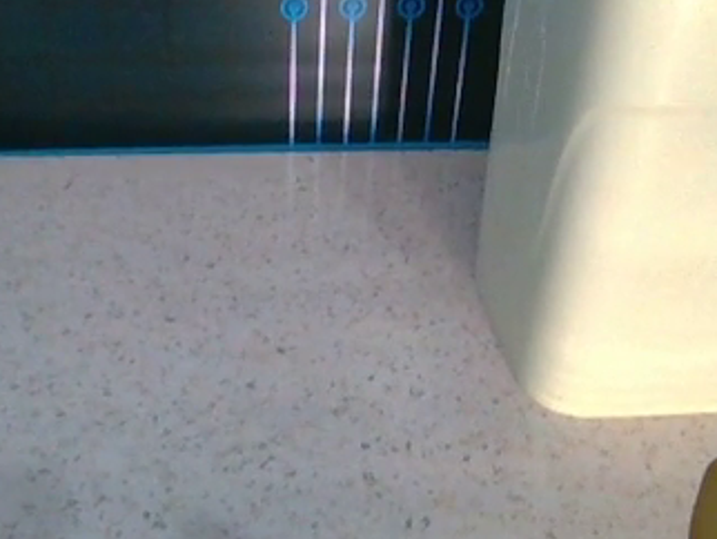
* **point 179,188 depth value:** 20.3 inches
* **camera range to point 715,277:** 13.8 inches
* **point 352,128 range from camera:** 23.1 inches
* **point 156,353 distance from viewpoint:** 16.0 inches
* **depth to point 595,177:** 12.6 inches
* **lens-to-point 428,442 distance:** 14.8 inches
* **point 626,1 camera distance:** 10.9 inches
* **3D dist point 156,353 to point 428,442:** 5.1 inches
